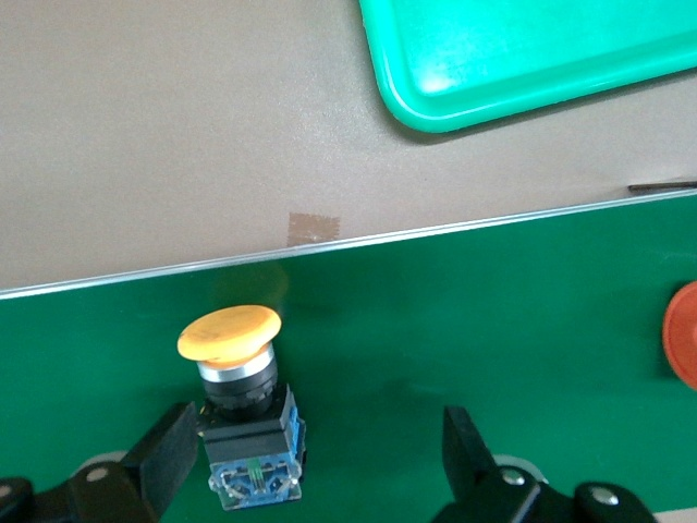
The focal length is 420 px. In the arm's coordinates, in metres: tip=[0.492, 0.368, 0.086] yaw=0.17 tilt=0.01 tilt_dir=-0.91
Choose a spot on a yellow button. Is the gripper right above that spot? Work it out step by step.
Yellow button: at (225, 337)
Spot straight below the gripper: (326, 390)
Error right in the picture: about -0.036 m
Error up in the picture: about 0.034 m
Picture right, in the arm's axes = (cos(yaw), sin(yaw)) = (cos(0.17), sin(0.17)) = (0.986, 0.169)
Picture up, in the arm's axes = (-sin(yaw), cos(yaw)) = (-0.169, 0.986)
Move = error right * picture right + error up * picture up = -0.036 * (0.986, 0.169) + 0.034 * (-0.169, 0.986) = (-0.041, 0.027) m
Target = tip + move = (0.492, 0.368) + (-0.041, 0.027) = (0.451, 0.395) m
Length of the move = sqrt((-0.041)^2 + 0.027^2) = 0.049 m
Lined up (within 0.02 m)? 0.049 >= 0.02, so no
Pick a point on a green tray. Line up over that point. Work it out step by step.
Green tray: at (461, 64)
Spot straight below the gripper: (326, 390)
Error right in the picture: about 0.074 m
Error up in the picture: about 0.160 m
Picture right, in the arm's axes = (cos(yaw), sin(yaw)) = (cos(0.17), sin(0.17)) = (0.986, 0.169)
Picture up, in the arm's axes = (-sin(yaw), cos(yaw)) = (-0.169, 0.986)
Move = error right * picture right + error up * picture up = 0.074 * (0.986, 0.169) + 0.160 * (-0.169, 0.986) = (0.046, 0.170) m
Target = tip + move = (0.492, 0.368) + (0.046, 0.170) = (0.538, 0.538) m
Length of the move = sqrt(0.046^2 + 0.170^2) = 0.176 m
Lined up to begin with (within 0.02 m)? 0.176 >= 0.02, so no
